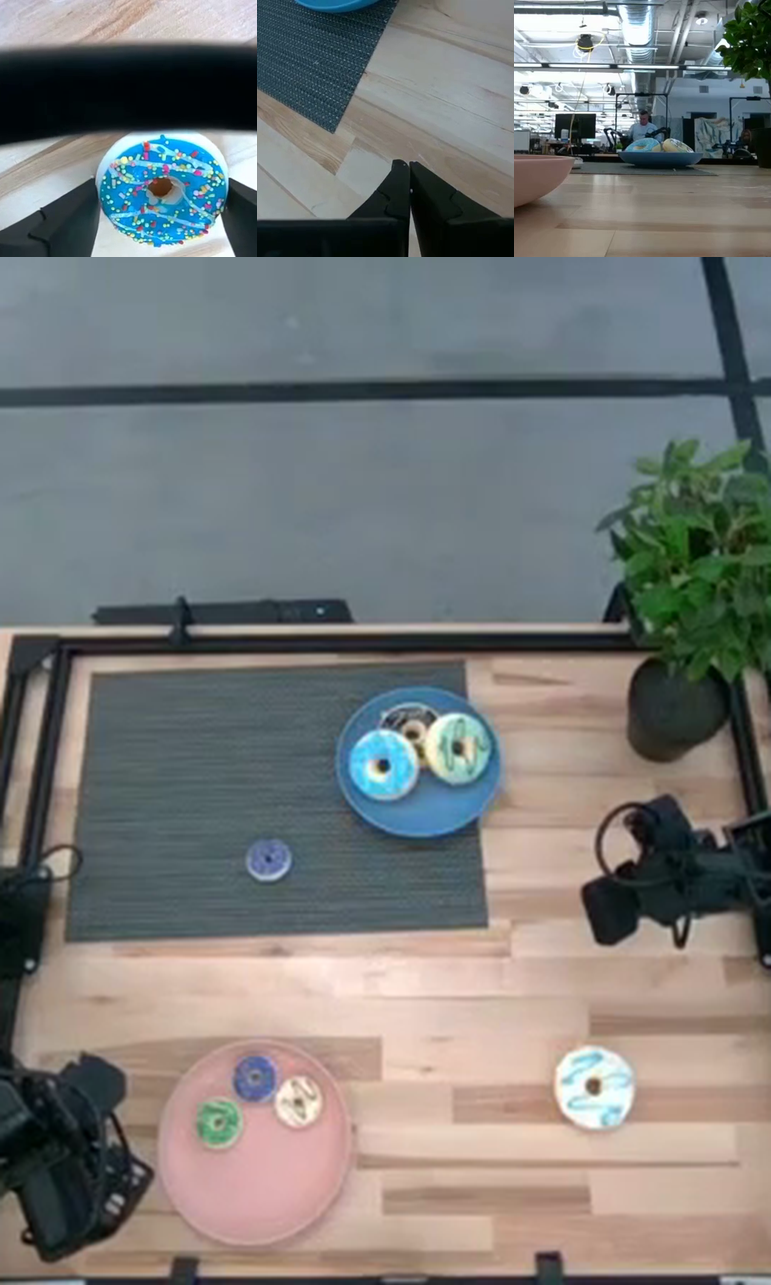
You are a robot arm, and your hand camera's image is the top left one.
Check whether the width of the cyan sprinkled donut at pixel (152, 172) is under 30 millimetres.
no
